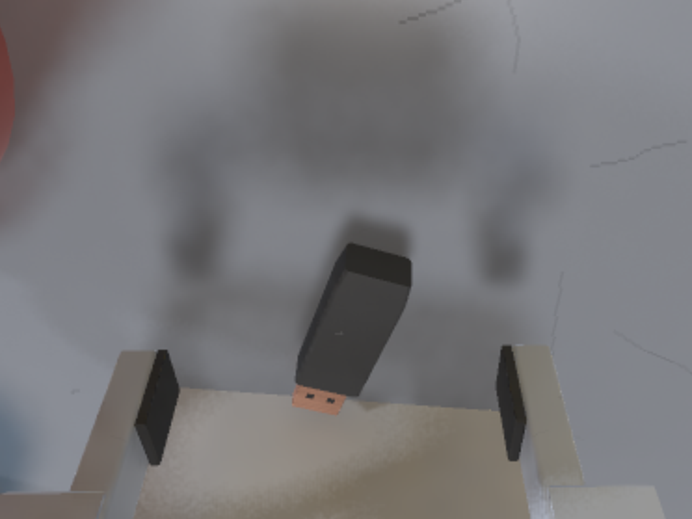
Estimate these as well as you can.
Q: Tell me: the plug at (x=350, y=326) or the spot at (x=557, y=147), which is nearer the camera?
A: spot at (x=557, y=147)
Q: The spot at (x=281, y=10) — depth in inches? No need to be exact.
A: 5
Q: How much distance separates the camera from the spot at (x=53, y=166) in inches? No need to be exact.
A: 5
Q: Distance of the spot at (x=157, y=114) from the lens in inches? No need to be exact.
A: 5
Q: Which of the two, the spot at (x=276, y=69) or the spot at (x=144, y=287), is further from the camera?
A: spot at (x=144, y=287)
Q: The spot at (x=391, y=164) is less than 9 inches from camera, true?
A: yes
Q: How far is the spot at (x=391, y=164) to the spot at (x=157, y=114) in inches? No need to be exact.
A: 2
